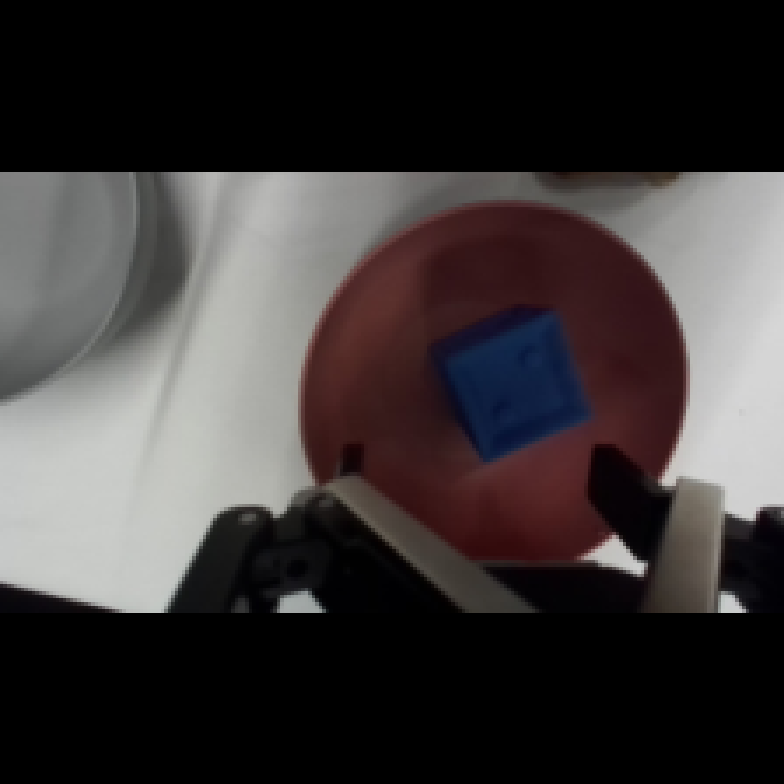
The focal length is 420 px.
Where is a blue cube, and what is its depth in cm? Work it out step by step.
Pixel: (509, 379)
Endpoints: (456, 405), (569, 356)
Size in the image = sqrt((569 - 456)^2 + (405 - 356)^2) = 123 px
True size: about 5.5 cm
Distance from the camera = focal length * true size / size in the image = 420 * 5.5 / 123 = 18.8 cm
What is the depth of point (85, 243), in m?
0.208
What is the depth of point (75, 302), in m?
0.212
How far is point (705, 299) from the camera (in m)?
0.246
